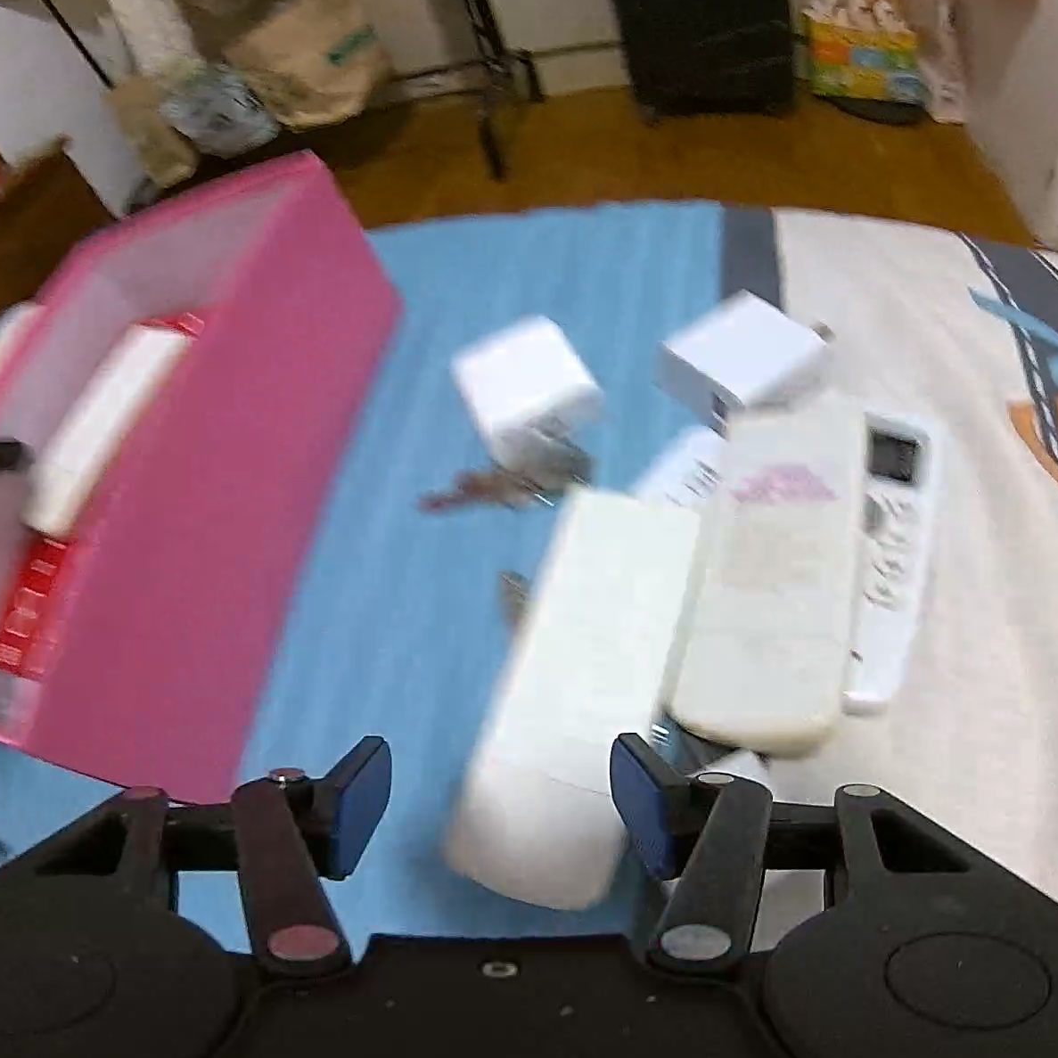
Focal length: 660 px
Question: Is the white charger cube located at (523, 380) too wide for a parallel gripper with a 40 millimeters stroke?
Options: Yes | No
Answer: Yes

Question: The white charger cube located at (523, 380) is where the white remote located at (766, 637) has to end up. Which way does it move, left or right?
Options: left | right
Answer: left

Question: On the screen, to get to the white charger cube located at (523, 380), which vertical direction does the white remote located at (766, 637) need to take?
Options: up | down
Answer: up

